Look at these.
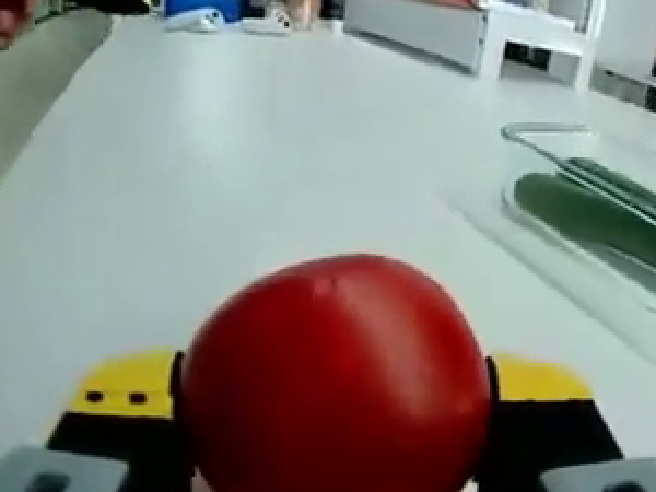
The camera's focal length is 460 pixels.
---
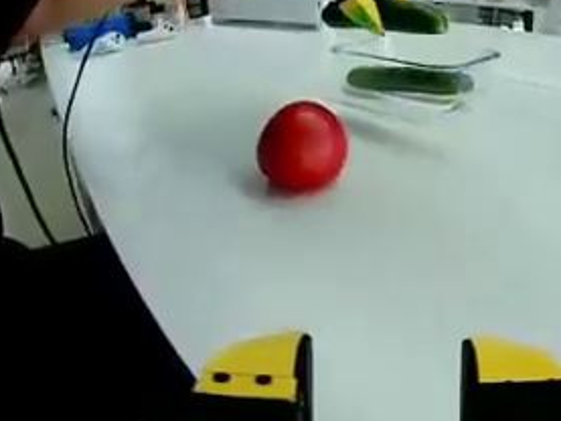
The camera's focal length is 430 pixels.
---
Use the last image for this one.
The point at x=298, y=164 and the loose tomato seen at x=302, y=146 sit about 13mm from each other.
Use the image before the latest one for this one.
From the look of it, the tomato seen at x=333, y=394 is 80mm from the camera.
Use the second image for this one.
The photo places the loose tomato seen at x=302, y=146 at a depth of 304mm.
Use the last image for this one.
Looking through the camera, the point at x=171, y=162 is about 397mm away.
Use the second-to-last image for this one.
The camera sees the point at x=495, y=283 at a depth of 254mm.
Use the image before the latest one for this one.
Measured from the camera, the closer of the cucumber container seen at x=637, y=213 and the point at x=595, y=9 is the cucumber container seen at x=637, y=213.
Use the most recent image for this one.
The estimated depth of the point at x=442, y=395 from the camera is 160mm.
